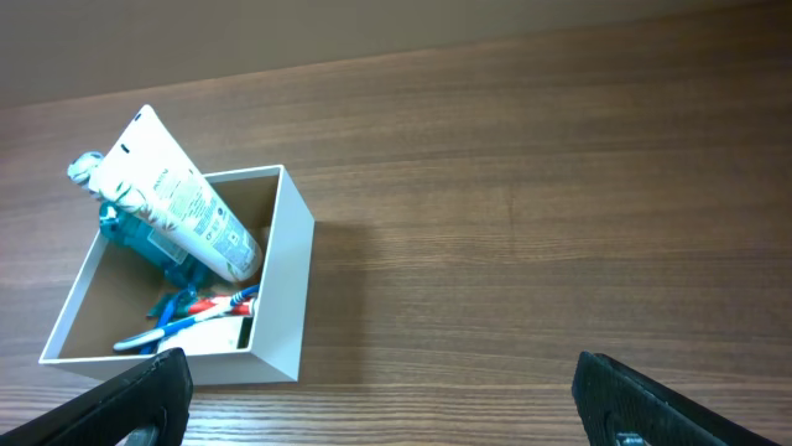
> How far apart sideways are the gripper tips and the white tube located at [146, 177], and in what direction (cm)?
The arm's lateral step to align the jaws with the white tube located at [146, 177] is 18.4 cm left.
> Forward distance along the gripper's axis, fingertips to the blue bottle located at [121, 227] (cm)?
The approach-axis offset between the TCP and the blue bottle located at [121, 227] is 24.9 cm.
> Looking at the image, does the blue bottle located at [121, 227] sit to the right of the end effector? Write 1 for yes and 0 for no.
0
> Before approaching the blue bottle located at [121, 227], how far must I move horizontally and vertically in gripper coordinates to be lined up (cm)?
In the gripper frame, pointing the fingers straight at the blue bottle located at [121, 227] calls for a shift of 24.4 cm left and 8.1 cm down.
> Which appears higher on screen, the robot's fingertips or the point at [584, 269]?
The point at [584, 269] is higher in the camera image.
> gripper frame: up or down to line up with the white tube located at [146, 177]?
In the gripper's frame, the vertical direction toward the white tube located at [146, 177] is down.
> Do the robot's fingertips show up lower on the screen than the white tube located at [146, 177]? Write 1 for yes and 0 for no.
1.
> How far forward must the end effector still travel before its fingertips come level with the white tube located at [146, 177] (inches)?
The remaining forward travel before the fingers are even with the white tube located at [146, 177] is 8.3 in.
